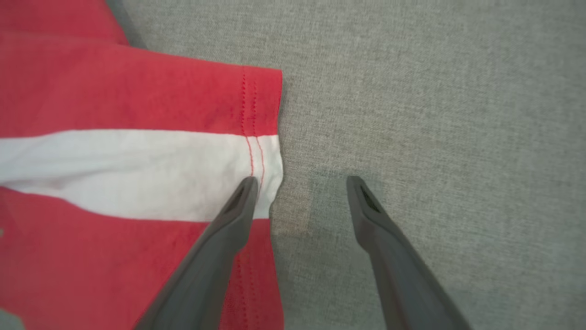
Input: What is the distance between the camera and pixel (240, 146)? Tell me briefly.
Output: It's roughly 0.104 m from the lens.
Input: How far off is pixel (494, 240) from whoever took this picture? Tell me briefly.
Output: Estimated at 0.105 m.
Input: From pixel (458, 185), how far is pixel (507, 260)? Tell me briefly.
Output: Close to 0.042 m.
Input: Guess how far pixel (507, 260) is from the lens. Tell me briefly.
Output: Estimated at 0.104 m.
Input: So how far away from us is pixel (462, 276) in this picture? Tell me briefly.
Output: It's about 0.106 m away.
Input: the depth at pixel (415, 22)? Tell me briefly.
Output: Pixel (415, 22) sits about 0.118 m away.
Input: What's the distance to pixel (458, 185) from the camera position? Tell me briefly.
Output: Approximately 0.109 m.
